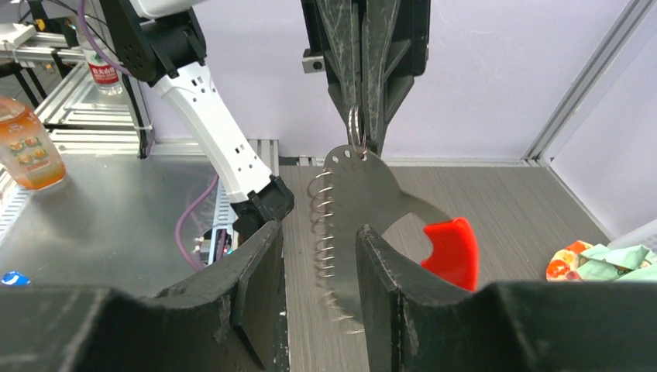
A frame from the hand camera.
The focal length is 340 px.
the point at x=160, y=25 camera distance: 40.6 cm
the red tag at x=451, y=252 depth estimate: 14.9 cm
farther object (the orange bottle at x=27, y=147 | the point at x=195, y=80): The orange bottle at x=27, y=147
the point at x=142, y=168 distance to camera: 71.1 cm
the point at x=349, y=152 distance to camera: 15.4 cm
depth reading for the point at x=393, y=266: 9.4 cm
